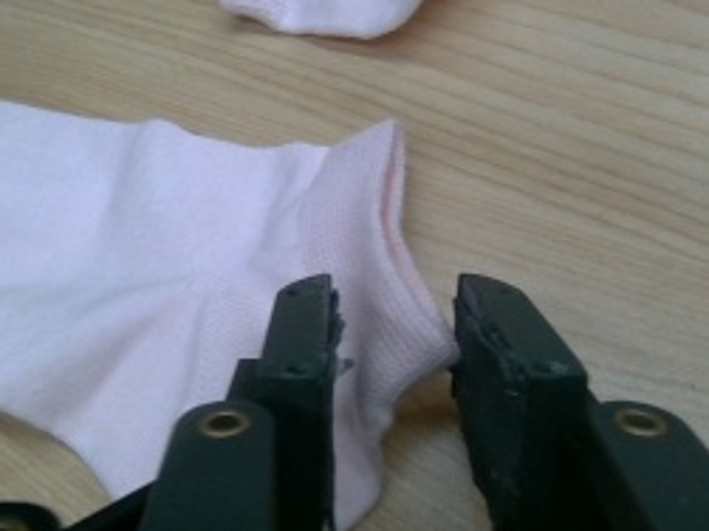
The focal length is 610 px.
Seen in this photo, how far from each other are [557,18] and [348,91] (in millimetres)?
56

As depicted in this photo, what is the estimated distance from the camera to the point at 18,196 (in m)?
0.153

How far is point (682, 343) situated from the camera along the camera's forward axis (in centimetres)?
10.9

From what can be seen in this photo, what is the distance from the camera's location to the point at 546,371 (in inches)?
2.84

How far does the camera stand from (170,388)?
10.2 centimetres

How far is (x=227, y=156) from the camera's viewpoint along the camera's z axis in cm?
14.5

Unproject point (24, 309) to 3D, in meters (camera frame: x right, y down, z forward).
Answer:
(-0.068, 0.009, 0.124)

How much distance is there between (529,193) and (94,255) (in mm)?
95

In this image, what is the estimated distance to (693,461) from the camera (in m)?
0.062

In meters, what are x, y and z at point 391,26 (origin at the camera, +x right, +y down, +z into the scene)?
(0.009, -0.060, 0.157)

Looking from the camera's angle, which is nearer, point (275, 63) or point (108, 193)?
point (108, 193)

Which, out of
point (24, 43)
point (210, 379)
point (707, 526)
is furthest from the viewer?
point (24, 43)

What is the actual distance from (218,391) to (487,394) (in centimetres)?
4.4

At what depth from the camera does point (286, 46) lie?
0.172 meters

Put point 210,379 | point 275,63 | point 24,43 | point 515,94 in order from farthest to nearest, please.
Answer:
point 24,43, point 275,63, point 515,94, point 210,379

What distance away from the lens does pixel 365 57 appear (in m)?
0.164

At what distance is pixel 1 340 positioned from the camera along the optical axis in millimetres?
117

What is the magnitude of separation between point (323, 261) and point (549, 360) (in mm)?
48

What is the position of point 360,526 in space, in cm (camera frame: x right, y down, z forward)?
(0.1, 4.4, 10.1)

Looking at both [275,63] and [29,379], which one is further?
[275,63]

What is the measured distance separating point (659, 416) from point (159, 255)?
0.310 feet

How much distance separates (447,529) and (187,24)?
6.29 inches

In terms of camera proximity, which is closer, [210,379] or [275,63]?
[210,379]
